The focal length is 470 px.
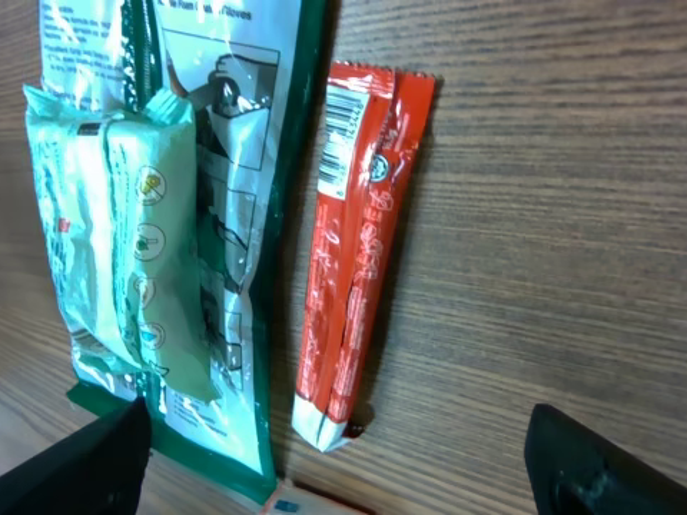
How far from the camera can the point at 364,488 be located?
0.200 m

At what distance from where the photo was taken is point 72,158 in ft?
0.518

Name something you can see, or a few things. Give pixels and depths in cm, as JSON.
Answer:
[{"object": "barcode", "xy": [342, 136], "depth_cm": 14.1}, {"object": "table", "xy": [600, 215], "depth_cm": 12.1}]

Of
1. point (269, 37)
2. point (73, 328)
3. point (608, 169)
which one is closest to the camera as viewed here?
point (608, 169)

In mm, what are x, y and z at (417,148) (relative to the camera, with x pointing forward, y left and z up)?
(137, -22, 32)

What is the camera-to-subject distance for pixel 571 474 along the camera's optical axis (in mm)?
77

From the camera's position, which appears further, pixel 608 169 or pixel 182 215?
pixel 182 215

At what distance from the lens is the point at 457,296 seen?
14.9cm

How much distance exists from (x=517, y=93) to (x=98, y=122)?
0.132 metres

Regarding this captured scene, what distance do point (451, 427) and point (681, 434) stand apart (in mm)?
68

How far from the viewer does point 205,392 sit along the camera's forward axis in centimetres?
19.1

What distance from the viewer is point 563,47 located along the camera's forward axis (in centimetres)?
11.4

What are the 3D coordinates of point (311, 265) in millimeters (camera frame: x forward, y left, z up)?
(161, 11, -3)

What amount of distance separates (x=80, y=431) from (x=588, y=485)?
0.269ft

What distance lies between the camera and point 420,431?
0.574 ft

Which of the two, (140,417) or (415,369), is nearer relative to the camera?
(140,417)

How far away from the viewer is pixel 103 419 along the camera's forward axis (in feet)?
0.263

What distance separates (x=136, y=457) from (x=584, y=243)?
0.391 ft
